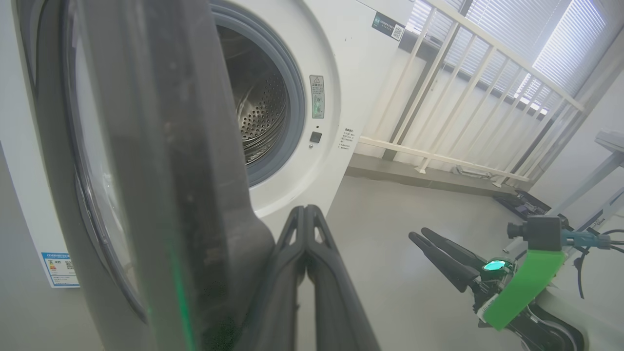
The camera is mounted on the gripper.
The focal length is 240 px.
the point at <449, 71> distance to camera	53.2 in.
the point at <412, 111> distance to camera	55.0 in.
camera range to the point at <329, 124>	18.1 in.
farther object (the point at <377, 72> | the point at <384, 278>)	The point at <384, 278>.
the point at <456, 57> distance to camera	51.7 in.
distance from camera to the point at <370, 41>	15.0 in.
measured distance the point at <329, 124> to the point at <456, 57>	50.3 in.
